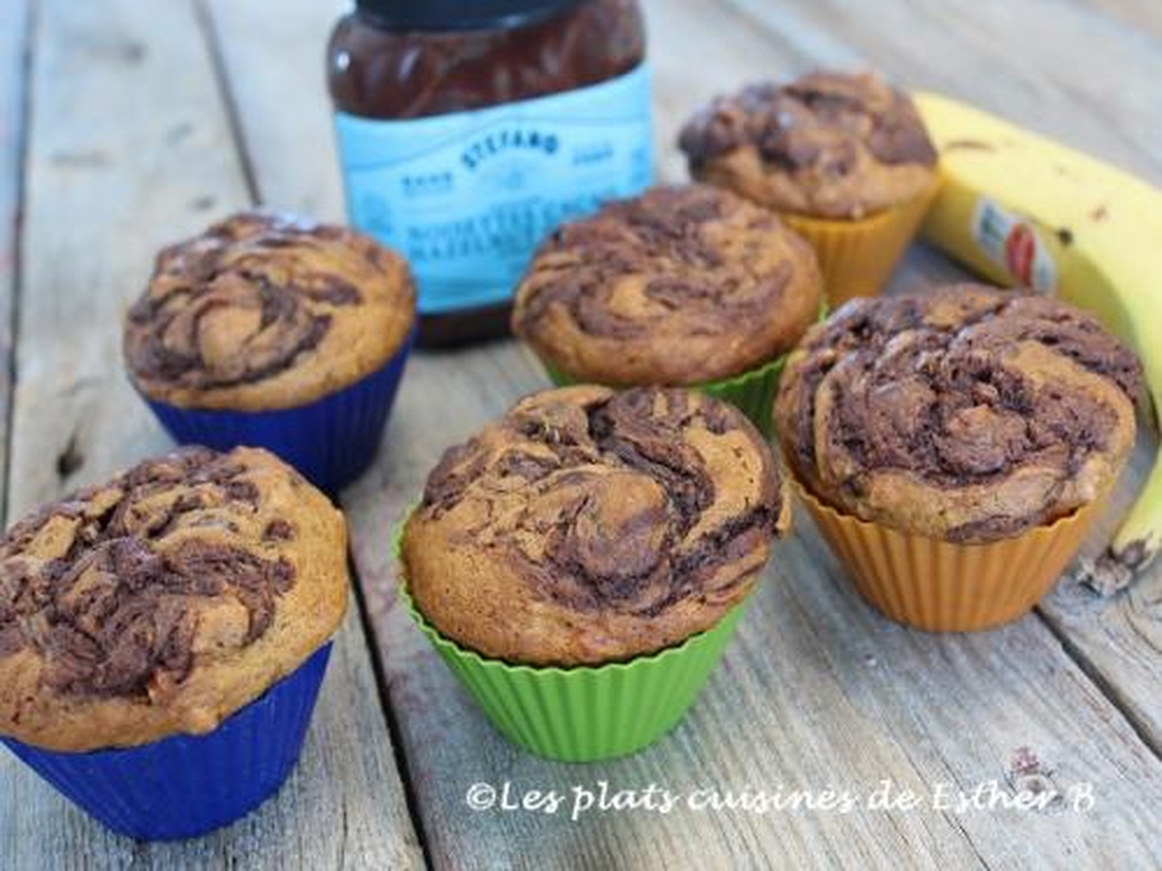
### In this picture, how far from the camera is the muffin located at (593, 558)? No need to be exact.
Approximately 396 mm.

### Which sits in front relative to the camera, the green silicone cupcake liner located at (586, 690) or the blue jar label?
The green silicone cupcake liner.

### I want to know how far the spot at (256, 377) is from the camera. No need to be exact.
Approximately 469 mm.

